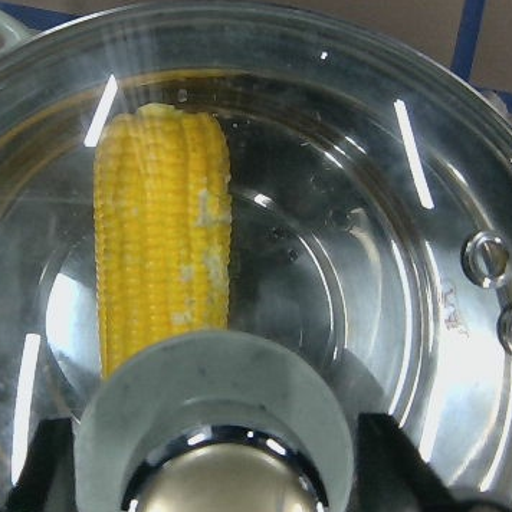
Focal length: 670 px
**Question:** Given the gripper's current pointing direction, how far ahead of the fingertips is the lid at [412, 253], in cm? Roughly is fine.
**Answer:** 10 centimeters

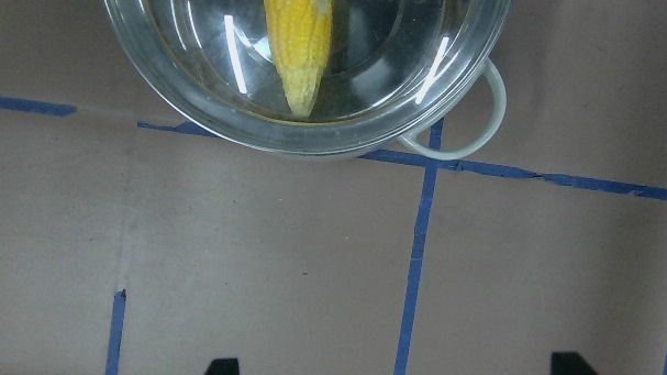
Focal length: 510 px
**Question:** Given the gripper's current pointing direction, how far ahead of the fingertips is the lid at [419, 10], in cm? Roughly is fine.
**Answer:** 24 centimeters

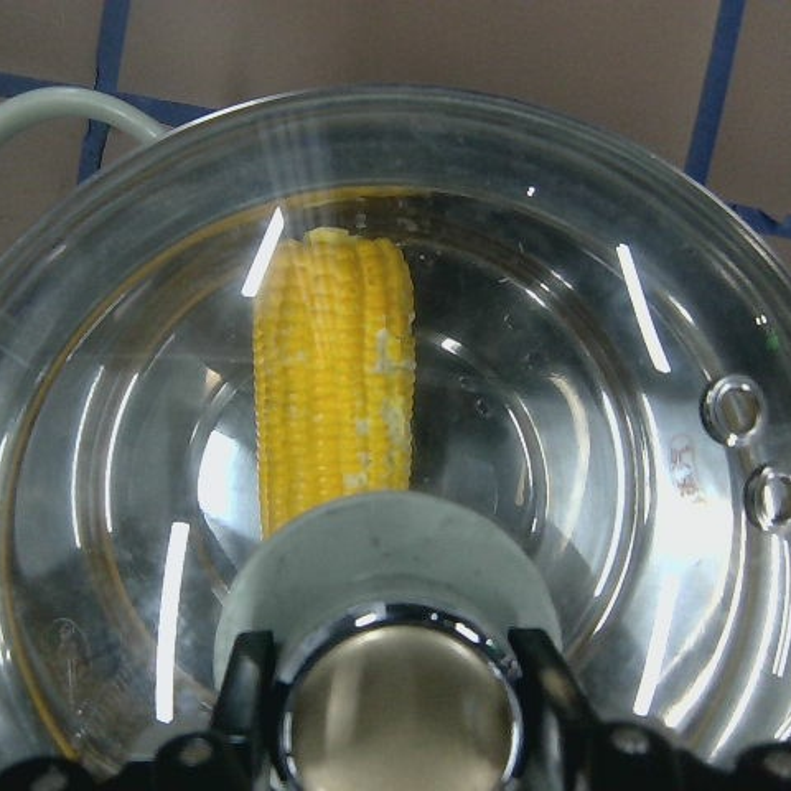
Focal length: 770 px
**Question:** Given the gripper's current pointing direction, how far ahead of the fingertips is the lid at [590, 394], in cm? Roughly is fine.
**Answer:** 10 centimeters

